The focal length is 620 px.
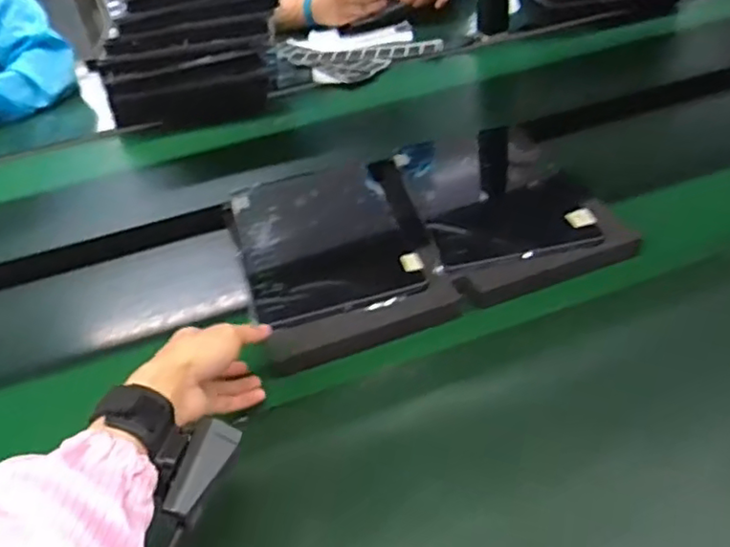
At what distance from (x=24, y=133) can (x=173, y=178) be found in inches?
13.01

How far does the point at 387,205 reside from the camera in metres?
0.681

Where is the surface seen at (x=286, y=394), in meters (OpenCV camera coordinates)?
(-0.070, 0.107, 0.546)

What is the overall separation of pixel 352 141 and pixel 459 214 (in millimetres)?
335

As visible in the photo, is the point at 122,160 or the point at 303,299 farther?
the point at 122,160

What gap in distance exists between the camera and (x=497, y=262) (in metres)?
0.605

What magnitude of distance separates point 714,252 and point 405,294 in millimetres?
314

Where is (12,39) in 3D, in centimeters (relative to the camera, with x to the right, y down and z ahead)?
(-61.9, -41.1, 108.4)

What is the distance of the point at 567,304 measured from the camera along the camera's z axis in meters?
0.623

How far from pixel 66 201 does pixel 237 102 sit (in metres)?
0.306

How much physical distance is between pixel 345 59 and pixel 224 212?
0.491 meters

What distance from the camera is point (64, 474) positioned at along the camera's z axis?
312mm

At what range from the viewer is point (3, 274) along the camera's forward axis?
715 mm

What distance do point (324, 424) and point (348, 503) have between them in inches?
2.68

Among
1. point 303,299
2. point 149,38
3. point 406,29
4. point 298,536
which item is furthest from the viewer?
point 406,29

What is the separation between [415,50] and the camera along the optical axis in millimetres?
1089

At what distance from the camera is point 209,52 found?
0.943m

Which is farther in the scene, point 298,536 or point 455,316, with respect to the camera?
point 455,316

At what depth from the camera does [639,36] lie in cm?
105.6

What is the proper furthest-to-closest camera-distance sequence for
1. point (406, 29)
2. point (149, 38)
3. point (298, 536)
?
point (406, 29) > point (149, 38) > point (298, 536)

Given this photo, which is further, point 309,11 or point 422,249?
point 309,11

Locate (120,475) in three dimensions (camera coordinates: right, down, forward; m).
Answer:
(-0.137, 0.113, 0.344)

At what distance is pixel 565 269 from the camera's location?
23.83 inches
